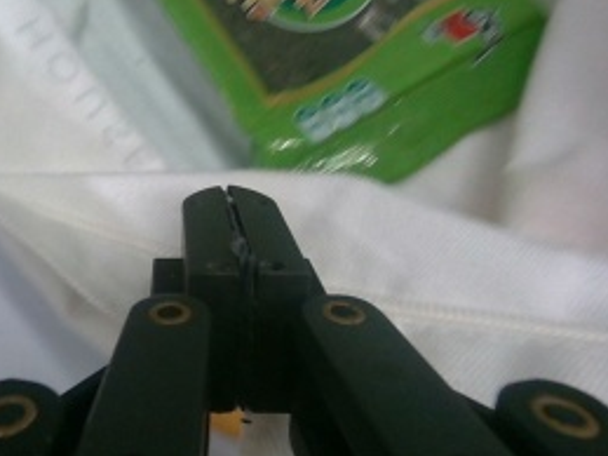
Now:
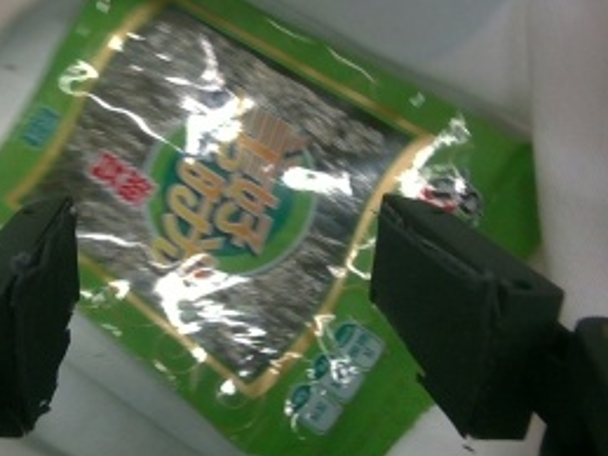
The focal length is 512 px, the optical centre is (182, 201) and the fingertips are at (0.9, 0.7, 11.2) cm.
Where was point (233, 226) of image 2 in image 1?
out of view
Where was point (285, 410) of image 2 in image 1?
[290, 119]
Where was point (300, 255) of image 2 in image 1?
[343, 30]
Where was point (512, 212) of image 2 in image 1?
[515, 57]
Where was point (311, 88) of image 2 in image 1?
out of view
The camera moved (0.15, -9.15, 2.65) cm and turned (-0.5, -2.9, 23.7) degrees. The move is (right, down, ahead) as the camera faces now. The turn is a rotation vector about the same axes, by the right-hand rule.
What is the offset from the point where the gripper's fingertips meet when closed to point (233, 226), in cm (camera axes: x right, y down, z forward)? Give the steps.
In image 1: out of view, so can't triangulate
Estimated depth: about 14.4 cm
Right of the camera = (x - centre x) * depth / focal length = (233 - 182) * 14.4 / 512 = 1.4 cm
Down from the camera = (y - centre y) * depth / focal length = (226 - 201) * 14.4 / 512 = 0.7 cm
From the fingertips = (right, down, depth) - fingertips = (1.4, 0.7, 14.4) - (0.9, 0.7, 11.2) = (0.5, 0.0, 3.2) cm
If I closed now, would that point be between the fingertips? no
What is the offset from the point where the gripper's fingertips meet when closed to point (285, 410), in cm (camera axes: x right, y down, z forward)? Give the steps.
In image 1: (290, 119)
Lens distortion: small
Without the rotation = (290, 119) rotated by (0.5, 2.9, -23.7) degrees = (273, 71)
Disparity in y = 71 - 410 = -339 px
Pixels from centre = 71 - 201 = -130 px
Depth = (focal length * move down - pixels from centre * move ahead) / disparity = (512 * (-9.15) - (-130) * 2.65) / (-339) = (-4684.8 - (-344.5)) / (-339) = -4340.3 / (-339) = 12.8 cm
Right of the camera = (x - centre x) * depth / focal length = (285 - 182) * 12.8 / 512 = 2.6 cm
Down from the camera = (y - centre y) * depth / focal length = (410 - 201) * 12.8 / 512 = 5.2 cm
From the fingertips = (right, down, depth) - fingertips = (2.6, 5.2, 12.8) - (0.9, 0.7, 11.2) = (1.7, 4.5, 1.6) cm
If I closed now, would that point be between the fingertips? no
